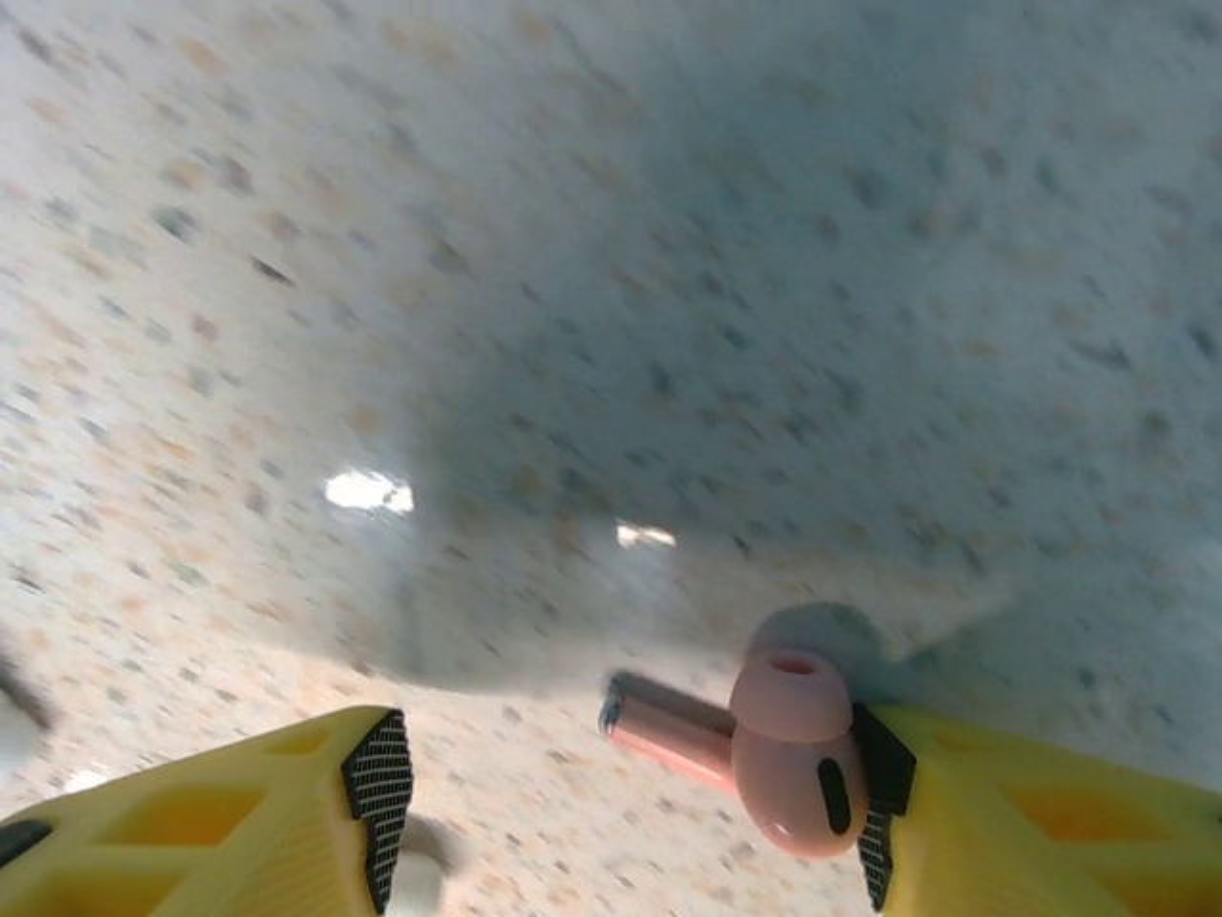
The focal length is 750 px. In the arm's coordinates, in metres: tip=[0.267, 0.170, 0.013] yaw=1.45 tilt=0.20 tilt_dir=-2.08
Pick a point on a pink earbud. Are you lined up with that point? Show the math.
Pink earbud: at (783, 746)
Where the gripper would land: (629, 724)
Offset right in the image ≈ 0.018 m
Offset up in the image ≈ 0.006 m, ignoring height (the point only appears below the landing spot because of the viewpoint)
Image right, in the arm's axes = (cos(yaw), sin(yaw)) = (cos(1.45), sin(1.45)) = (0.121, 0.993)
Image up, in the arm's axes = (-sin(yaw), cos(yaw)) = (-0.993, 0.121)
Move = offset right × image right + offset up × image up = 0.018 × (0.121, 0.993) + 0.006 × (-0.993, 0.121) = (-0.004, 0.019) m
Goal = tip + move = (0.267, 0.170) + (-0.004, 0.019) = (0.263, 0.189) m
Distance to move = √((-0.004)² + 0.019²) = 0.019 m
Lined up (within 0.02 m)? 0.019 < 0.02, so yes
